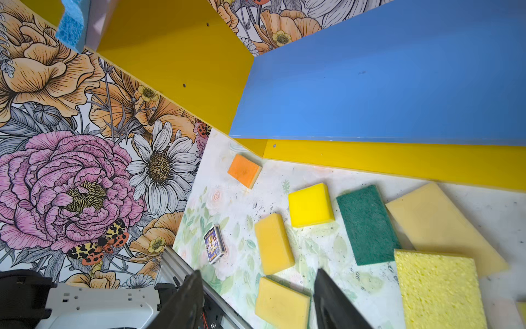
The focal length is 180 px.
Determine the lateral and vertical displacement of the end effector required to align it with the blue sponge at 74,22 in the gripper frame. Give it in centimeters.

Left by 19.5 cm, up by 13.6 cm.

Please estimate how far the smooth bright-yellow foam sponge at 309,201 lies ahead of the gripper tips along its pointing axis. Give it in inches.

~10.0 in.

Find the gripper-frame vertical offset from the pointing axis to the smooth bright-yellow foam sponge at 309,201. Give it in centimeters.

Down by 13.2 cm.

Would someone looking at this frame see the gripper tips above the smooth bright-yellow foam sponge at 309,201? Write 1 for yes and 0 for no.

0.

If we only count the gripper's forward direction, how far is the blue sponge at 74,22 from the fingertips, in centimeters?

~18.8 cm.

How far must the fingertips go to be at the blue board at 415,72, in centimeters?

~27.7 cm.

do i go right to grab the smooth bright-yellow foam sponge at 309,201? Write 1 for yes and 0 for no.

1

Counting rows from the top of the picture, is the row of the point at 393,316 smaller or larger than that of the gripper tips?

Larger.

